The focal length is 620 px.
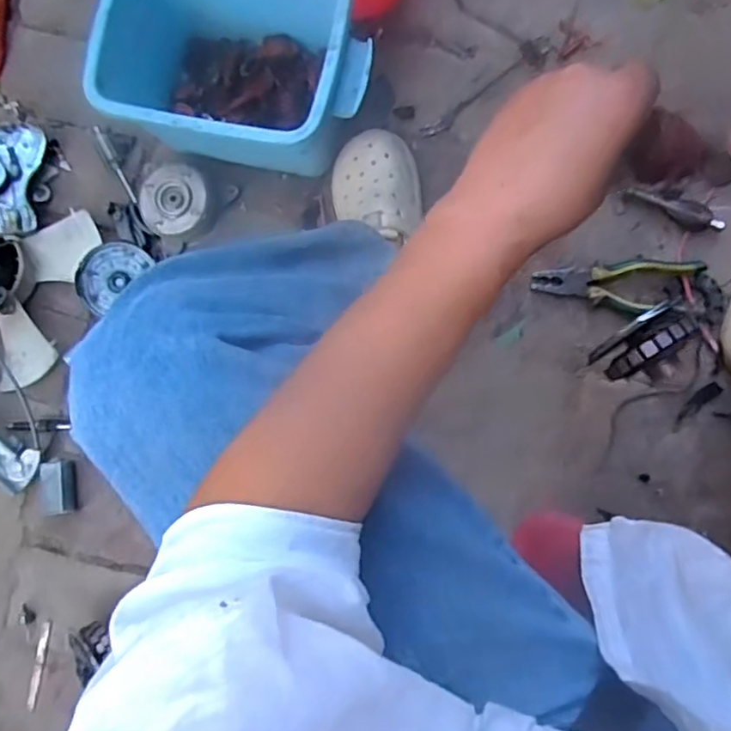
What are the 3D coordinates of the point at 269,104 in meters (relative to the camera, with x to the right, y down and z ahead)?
(-0.115, -0.313, 0.745)

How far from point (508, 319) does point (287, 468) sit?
536mm

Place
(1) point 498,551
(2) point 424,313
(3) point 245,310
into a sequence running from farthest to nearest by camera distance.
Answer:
(1) point 498,551
(3) point 245,310
(2) point 424,313

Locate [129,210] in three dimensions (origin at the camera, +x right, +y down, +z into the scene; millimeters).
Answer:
(-296, -194, 783)

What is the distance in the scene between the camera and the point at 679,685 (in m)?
0.389

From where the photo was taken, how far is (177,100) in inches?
29.85

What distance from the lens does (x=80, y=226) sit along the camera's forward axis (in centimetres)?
76.9

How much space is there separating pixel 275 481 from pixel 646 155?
0.281 meters

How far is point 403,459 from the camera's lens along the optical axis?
375 mm

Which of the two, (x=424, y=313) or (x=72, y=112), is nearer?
(x=424, y=313)

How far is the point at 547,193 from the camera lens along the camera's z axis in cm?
29.4

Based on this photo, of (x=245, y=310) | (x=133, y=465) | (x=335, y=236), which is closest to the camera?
(x=133, y=465)

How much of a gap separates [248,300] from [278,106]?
1.494 feet

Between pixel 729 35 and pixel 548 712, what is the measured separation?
783 millimetres

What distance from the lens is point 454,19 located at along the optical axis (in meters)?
0.774

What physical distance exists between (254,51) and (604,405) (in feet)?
1.977

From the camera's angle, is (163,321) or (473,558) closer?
(163,321)

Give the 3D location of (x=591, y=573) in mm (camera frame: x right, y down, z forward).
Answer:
(180, 166, 498)

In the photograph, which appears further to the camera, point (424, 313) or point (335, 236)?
point (335, 236)

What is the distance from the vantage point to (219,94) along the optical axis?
29.79 inches

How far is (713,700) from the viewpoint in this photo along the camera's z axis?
0.370 metres

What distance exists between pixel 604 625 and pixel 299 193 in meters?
0.582

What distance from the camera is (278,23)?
72.6 cm
